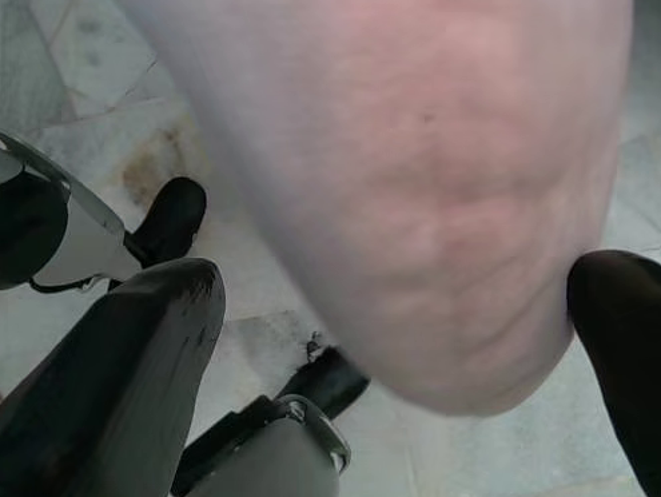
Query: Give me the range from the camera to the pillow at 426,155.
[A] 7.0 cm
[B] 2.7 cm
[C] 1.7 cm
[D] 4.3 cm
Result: A
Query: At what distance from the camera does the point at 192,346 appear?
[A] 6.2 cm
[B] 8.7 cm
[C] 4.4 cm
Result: B
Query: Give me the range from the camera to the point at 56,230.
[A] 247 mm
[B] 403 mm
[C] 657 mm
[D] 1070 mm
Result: B
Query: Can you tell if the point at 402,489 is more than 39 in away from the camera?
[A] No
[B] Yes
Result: A
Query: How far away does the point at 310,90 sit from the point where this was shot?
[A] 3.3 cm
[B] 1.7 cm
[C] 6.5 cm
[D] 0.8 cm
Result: C
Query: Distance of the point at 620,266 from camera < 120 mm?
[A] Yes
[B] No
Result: A
